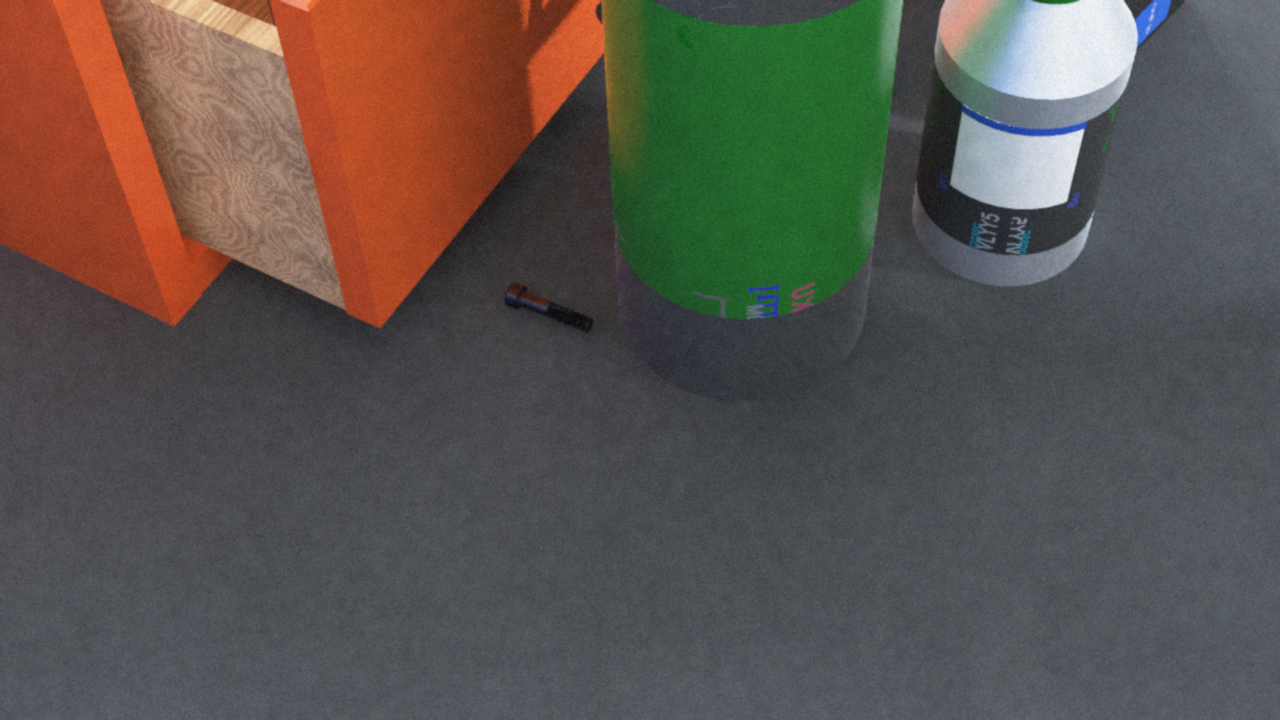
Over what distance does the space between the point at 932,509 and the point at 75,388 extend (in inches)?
10.10

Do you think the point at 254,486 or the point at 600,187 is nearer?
the point at 254,486

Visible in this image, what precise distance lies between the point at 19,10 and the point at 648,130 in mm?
164

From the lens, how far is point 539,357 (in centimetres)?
55.9

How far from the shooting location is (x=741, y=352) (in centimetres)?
52.8

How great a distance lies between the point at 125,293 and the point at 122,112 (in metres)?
0.082

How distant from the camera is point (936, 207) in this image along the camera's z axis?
561mm

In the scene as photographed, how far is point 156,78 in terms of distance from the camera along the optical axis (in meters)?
0.511

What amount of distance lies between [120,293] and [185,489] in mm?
75

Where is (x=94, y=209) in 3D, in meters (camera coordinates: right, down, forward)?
(-0.158, -0.044, 0.538)

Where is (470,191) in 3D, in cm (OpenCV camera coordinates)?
(-5.2, -5.1, 56.5)

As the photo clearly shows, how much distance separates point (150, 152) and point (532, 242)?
0.405 ft

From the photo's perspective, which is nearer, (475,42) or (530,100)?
(475,42)

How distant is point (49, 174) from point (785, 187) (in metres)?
0.218

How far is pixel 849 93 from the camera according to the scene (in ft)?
1.495

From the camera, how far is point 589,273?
578 millimetres

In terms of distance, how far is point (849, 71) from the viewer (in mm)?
449

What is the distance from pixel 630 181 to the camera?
19.51 inches

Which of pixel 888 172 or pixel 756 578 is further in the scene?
pixel 888 172

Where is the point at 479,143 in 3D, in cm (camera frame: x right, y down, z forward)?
(-4.8, -6.5, 55.8)

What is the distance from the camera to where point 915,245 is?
0.582 metres
